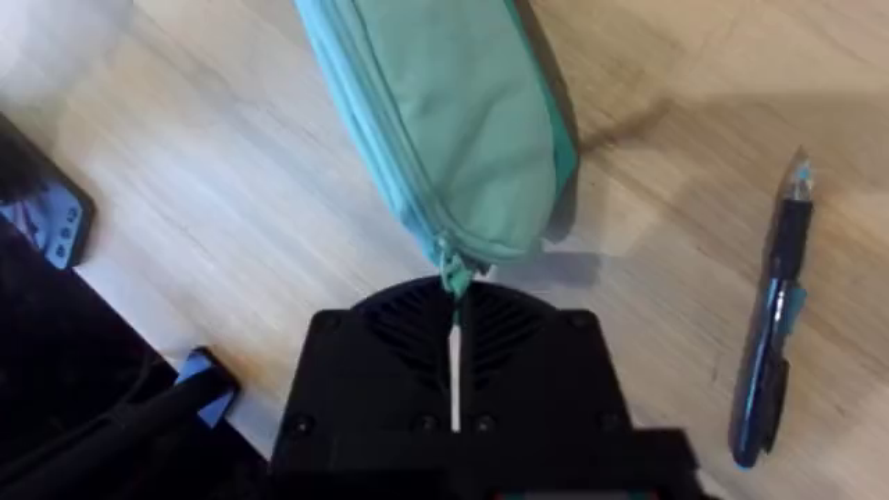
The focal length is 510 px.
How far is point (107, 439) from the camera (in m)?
0.301
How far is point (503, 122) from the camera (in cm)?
20.6
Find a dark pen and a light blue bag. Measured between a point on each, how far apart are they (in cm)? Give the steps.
Dark pen: pixel (757, 396), depth ≈ 23.2 cm
Light blue bag: pixel (442, 96), depth ≈ 19.3 cm
Difference across the image ≈ 19.1 cm
Depth difference = 23.2 − 19.3 = 3.9 cm
Straight-line distance = √(difference across the image² + depth difference²) = √(19.1² + 3.9²) = 19.5 cm
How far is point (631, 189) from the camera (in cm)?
24.1
